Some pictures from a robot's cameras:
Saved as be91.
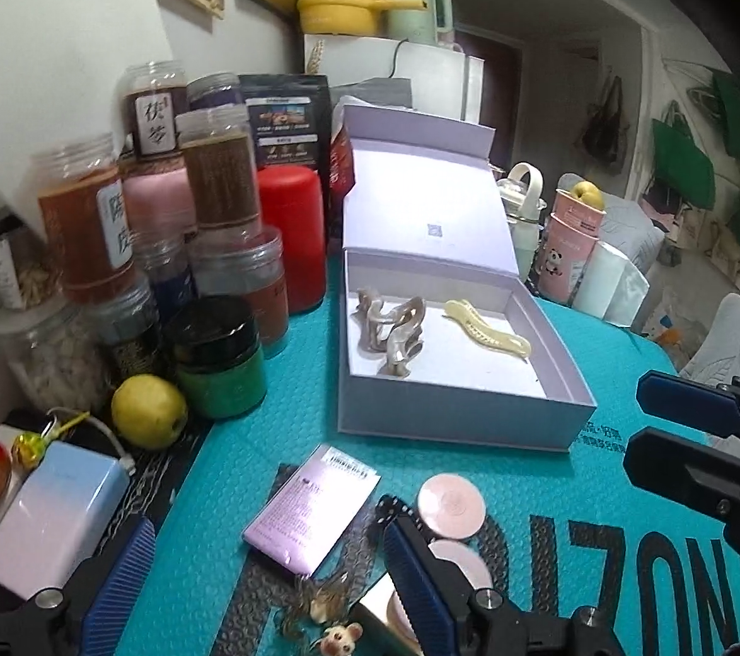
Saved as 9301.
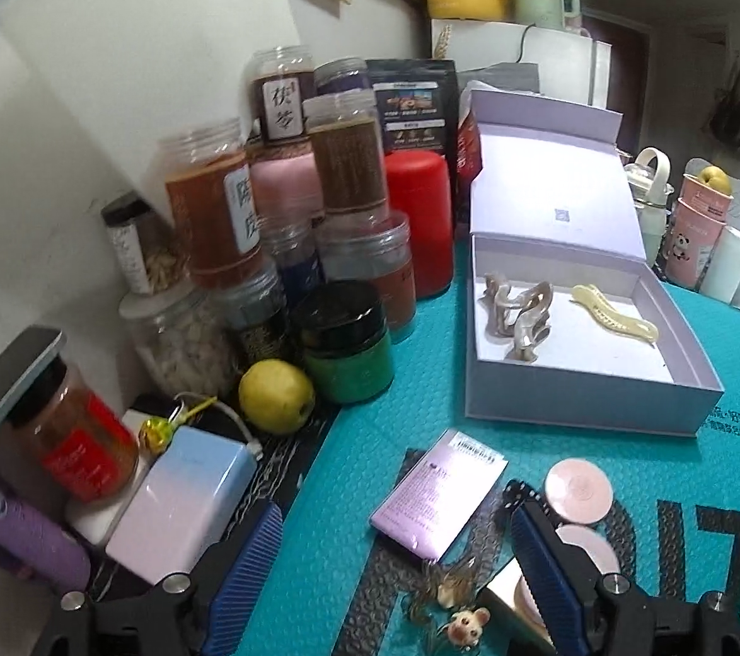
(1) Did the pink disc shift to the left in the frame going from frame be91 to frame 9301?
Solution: no
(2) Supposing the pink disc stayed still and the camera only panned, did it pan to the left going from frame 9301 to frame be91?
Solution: no
